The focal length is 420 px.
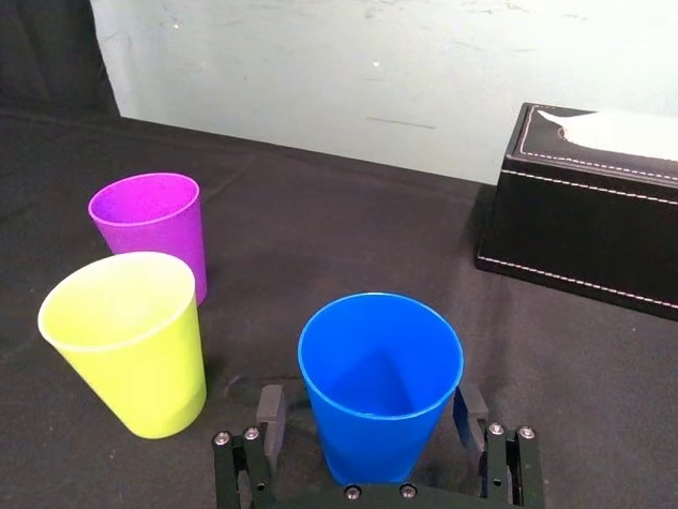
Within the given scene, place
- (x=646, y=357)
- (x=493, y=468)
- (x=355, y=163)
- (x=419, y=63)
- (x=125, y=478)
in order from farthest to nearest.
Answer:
1. (x=419, y=63)
2. (x=355, y=163)
3. (x=646, y=357)
4. (x=125, y=478)
5. (x=493, y=468)

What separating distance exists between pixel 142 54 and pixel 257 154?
564 mm

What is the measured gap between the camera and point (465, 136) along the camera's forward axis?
687 millimetres

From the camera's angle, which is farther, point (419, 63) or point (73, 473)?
point (419, 63)

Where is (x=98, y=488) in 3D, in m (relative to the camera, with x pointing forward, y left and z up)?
(0.199, 0.115, -0.112)

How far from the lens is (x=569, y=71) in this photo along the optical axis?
57.7cm

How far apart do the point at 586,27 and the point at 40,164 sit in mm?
690

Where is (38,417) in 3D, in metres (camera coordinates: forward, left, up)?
(0.229, 0.165, -0.089)

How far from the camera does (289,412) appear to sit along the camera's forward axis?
0.232m

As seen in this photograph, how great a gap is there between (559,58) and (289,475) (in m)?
0.620

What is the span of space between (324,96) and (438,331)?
0.662 m

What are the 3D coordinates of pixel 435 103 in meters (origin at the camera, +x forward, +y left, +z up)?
(0.677, -0.155, 0.243)

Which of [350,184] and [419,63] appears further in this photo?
[419,63]

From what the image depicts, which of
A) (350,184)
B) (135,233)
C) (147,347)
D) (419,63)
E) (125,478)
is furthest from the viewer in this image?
(419,63)

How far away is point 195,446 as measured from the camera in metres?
0.216

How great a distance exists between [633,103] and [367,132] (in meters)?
0.396

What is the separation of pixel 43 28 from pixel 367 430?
35.43 inches

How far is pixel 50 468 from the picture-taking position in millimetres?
206

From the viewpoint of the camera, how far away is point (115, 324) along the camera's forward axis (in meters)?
0.211

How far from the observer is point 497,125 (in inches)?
25.83

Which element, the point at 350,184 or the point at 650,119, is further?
the point at 350,184

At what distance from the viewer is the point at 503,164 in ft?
0.918

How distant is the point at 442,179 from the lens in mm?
454
